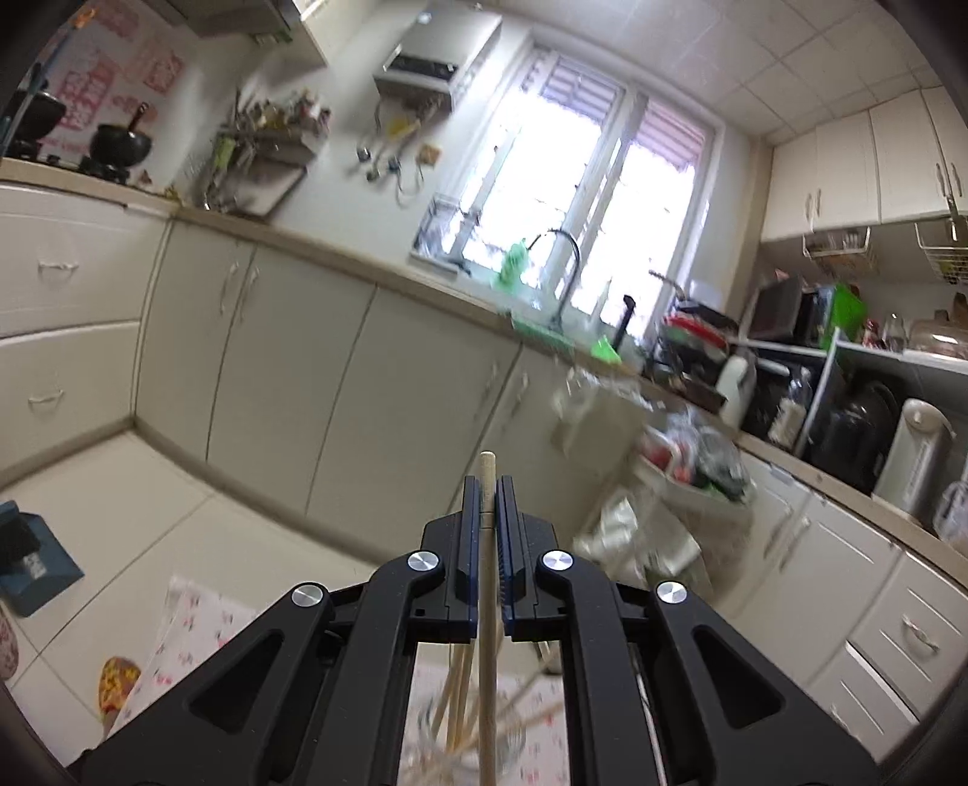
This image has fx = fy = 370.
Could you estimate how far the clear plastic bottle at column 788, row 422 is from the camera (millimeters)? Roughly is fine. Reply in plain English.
825 millimeters from the camera.
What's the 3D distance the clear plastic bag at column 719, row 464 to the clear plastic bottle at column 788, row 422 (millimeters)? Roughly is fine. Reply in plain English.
About 347 millimeters apart.
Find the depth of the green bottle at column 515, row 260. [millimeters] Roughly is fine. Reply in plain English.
The camera is 1389 millimeters from the green bottle at column 515, row 260.
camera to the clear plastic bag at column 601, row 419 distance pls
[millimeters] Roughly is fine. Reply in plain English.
I'd estimate 785 millimeters.
